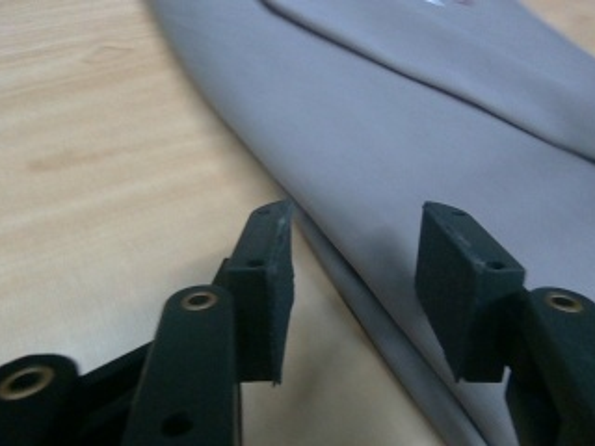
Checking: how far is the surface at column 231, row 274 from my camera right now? 74 millimeters
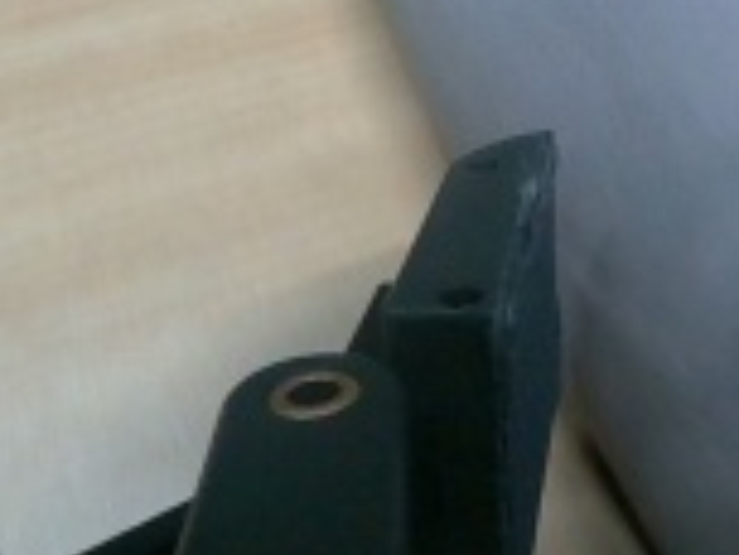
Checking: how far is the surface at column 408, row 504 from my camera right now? 64 millimeters
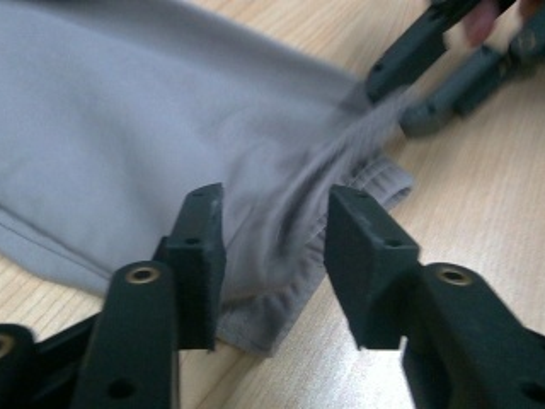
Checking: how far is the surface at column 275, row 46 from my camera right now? 217 millimeters
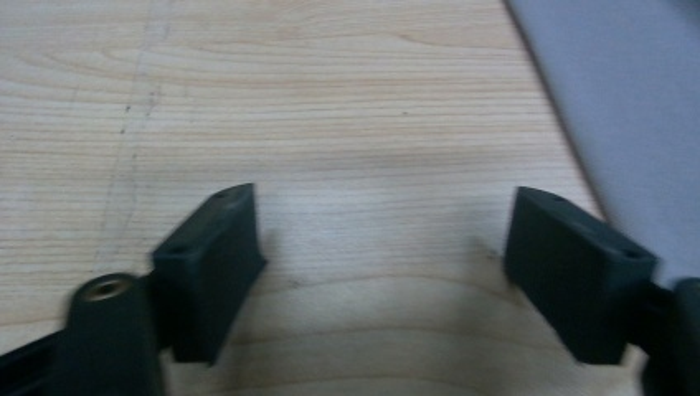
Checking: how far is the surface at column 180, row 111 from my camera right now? 131 millimeters
